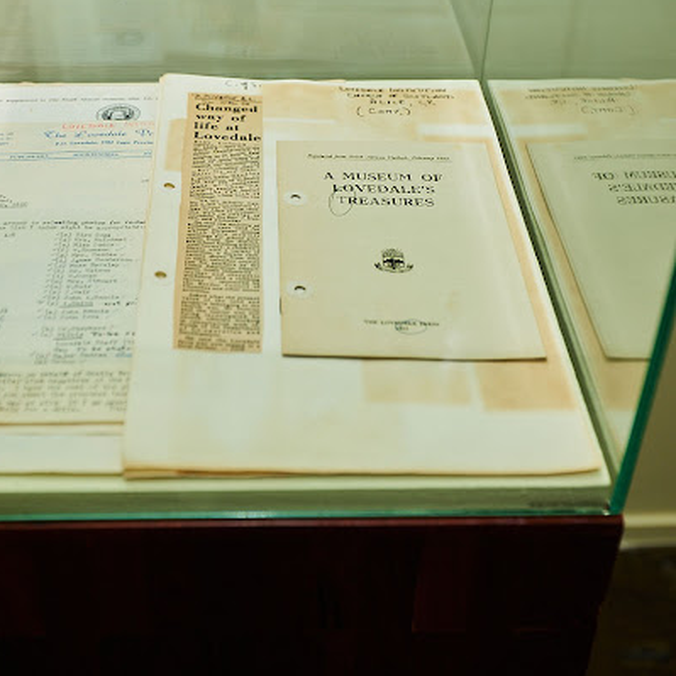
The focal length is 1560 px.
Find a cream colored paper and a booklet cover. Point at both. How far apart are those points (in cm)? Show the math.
Cream colored paper: pixel (338, 388), depth ~ 81.3 cm
Booklet cover: pixel (398, 253), depth ~ 89.3 cm
Offset across the image ~ 7.9 cm
Depth offset = 89.3 - 81.3 = 8.0 cm
Total distance = sqrt(offset across the image**2 + depth offset**2) = sqrt(7.9**2 + 8.0**2) = 11.2 cm
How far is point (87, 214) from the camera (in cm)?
92.9
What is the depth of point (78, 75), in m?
1.078
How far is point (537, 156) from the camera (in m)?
0.951
